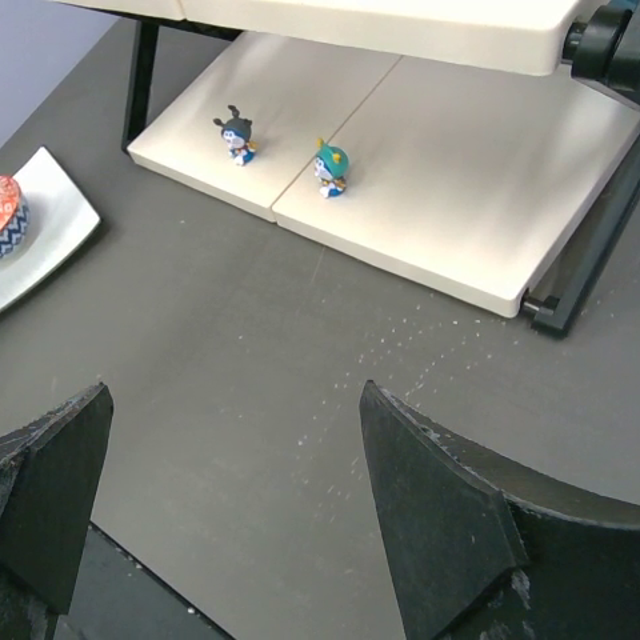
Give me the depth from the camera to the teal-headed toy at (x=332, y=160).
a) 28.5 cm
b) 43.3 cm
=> b
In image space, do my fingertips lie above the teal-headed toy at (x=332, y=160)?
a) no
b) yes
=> a
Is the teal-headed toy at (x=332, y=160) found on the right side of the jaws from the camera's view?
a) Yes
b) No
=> a
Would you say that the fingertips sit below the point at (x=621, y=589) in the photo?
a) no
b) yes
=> a
